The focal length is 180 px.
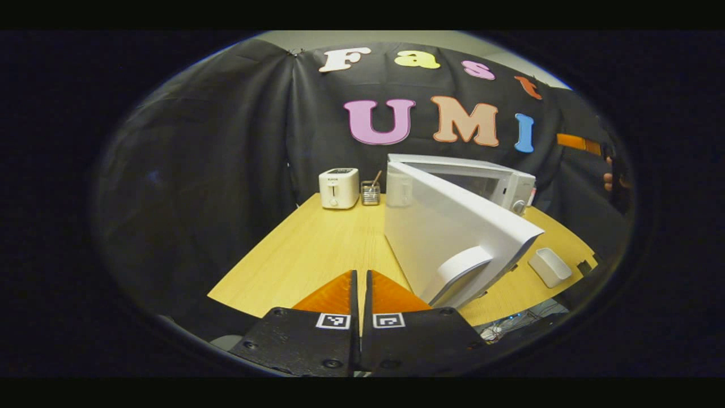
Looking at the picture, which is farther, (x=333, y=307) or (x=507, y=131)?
(x=507, y=131)

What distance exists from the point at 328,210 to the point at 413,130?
1.798 ft

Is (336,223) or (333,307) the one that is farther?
(336,223)

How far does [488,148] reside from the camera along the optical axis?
2.295ft

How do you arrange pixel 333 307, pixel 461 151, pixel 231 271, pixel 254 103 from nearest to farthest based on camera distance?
1. pixel 333 307
2. pixel 231 271
3. pixel 254 103
4. pixel 461 151

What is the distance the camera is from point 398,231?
376 millimetres

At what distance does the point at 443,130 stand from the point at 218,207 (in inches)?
39.74

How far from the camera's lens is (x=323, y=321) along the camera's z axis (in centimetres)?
6.9

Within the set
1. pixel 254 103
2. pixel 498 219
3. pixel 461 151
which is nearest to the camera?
pixel 498 219

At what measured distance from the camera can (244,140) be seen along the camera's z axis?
1.867 ft

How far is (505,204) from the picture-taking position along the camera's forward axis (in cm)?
39.2

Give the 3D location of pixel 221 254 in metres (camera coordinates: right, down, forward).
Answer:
(-0.553, 0.206, 0.530)

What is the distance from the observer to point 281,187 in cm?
82.1

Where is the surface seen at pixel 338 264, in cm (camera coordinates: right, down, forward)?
(-5.6, 15.0, 40.7)

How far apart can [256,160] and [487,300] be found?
3.018 ft

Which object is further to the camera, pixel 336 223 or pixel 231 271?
pixel 336 223

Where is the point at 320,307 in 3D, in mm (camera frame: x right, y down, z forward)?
(-24, 65, 88)

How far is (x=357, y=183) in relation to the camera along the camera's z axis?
768 millimetres

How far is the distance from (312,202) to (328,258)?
454 millimetres

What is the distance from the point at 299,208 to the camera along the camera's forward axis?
0.76 metres

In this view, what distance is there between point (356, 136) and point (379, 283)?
775 mm

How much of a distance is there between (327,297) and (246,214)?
2.353 ft

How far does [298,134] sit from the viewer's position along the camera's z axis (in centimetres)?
76.7
